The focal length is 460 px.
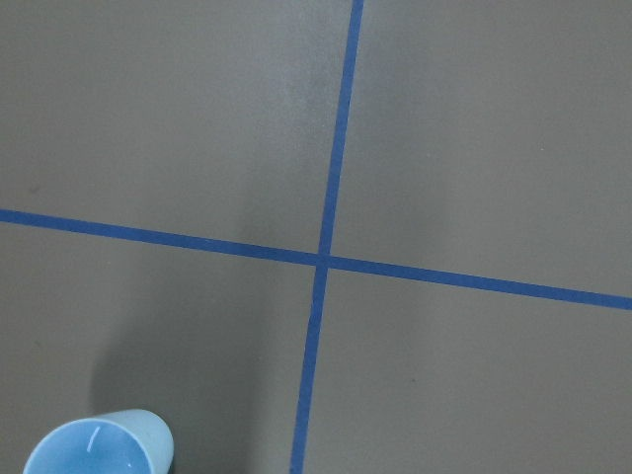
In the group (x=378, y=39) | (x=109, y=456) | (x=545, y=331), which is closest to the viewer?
(x=109, y=456)

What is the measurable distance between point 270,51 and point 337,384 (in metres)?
0.291

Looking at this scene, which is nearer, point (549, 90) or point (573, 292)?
point (573, 292)

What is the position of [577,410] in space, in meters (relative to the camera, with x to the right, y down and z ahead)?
(0.212, 0.142, 0.368)

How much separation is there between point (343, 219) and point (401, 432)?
0.176 meters

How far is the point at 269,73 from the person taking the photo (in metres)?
0.402

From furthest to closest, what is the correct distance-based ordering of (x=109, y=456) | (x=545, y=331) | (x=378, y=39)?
(x=378, y=39) → (x=545, y=331) → (x=109, y=456)

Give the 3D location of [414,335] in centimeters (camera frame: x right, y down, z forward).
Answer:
(8.0, 8.1, 37.2)

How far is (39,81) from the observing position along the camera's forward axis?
39.0cm

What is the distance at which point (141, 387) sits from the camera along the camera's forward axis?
1.163 ft

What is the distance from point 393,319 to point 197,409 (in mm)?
171

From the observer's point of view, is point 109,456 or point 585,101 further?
point 585,101

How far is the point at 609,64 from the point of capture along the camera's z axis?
0.420 meters

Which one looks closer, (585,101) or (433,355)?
(433,355)

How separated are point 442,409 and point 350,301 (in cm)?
11.2

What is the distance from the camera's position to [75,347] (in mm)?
357

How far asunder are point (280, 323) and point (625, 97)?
373mm

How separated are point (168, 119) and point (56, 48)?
118 millimetres

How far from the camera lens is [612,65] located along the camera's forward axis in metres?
0.420

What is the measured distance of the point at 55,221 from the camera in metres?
0.371

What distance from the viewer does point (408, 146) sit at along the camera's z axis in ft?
1.305

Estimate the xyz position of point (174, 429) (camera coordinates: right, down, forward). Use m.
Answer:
(-0.109, 0.149, 0.351)

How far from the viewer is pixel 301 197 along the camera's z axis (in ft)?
1.264
